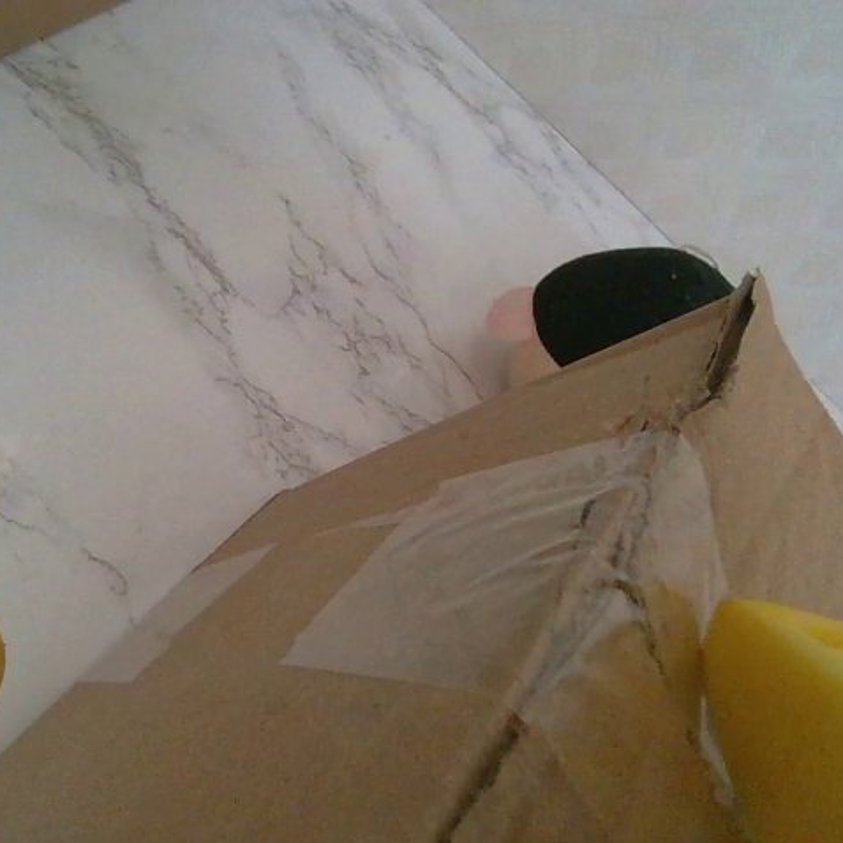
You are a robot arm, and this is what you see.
### If the soft toy switched sides relative to the gripper, would it end up on the camera's right?
1: yes 2: no
2

### Would the soft toy have to move rightward in the picture to reach its centre?
1: no 2: yes
1

